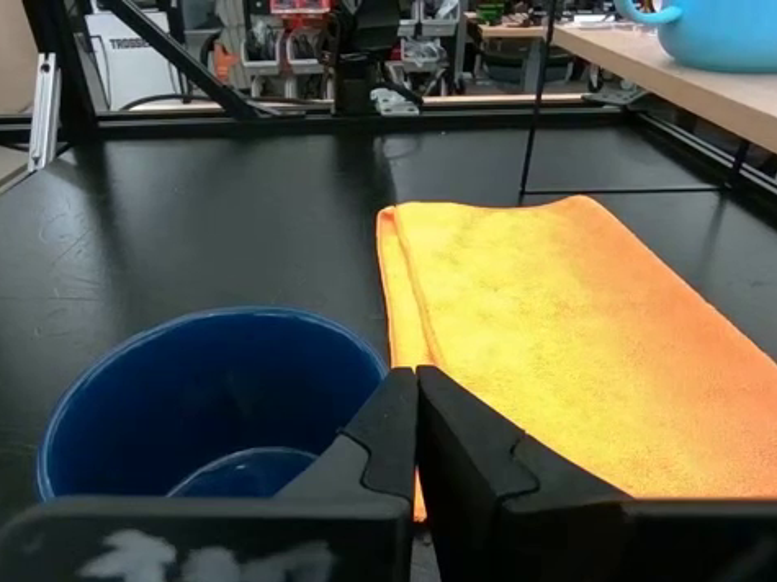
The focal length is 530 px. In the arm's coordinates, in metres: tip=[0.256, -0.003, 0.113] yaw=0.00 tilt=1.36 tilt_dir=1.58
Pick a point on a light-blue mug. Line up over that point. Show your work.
Light-blue mug: pixel (723, 35)
Where the gripper would land: below the picture
Error right in the picture ≈ 0.174 m
Error up in the picture ≈ 0.214 m
Picture right, in the arm's axes = (cos(yaw), sin(yaw)) = (cos(0.00), sin(0.00)) = (1.000, 0.000)
Picture up, in the arm's axes = (-sin(yaw), cos(yaw)) = (0.000, 1.000)
Move = error right * picture right + error up * picture up = 0.174 * (1.000, 0.000) + 0.214 * (0.000, 1.000) = (0.174, 0.214) m
New position = tip + move = (0.256, -0.003) + (0.174, 0.214) = (0.430, 0.211) m
Length of the move = sqrt(0.174^2 + 0.214^2) = 0.276 m
Lined up before the move (within 0.02 m)? 0.276 >= 0.02, so no
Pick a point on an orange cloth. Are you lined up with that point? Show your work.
Orange cloth: pixel (538, 303)
Where the gripper would land: below the picture
Error right in the picture ≈ 0.101 m
Error up in the picture ≈ 0.210 m
Picture right, in the arm's axes = (cos(yaw), sin(yaw)) = (cos(0.00), sin(0.00)) = (1.000, 0.000)
Picture up, in the arm's axes = (-sin(yaw), cos(yaw)) = (0.000, 1.000)
Move = error right * picture right + error up * picture up = 0.101 * (1.000, 0.000) + 0.210 * (0.000, 1.000) = (0.101, 0.210) m
New position = tip + move = (0.256, -0.003) + (0.101, 0.210) = (0.357, 0.207) m
Length of the move = sqrt(0.101^2 + 0.210^2) = 0.233 m
Lined up (within 0.02 m)? 0.233 >= 0.02, so no
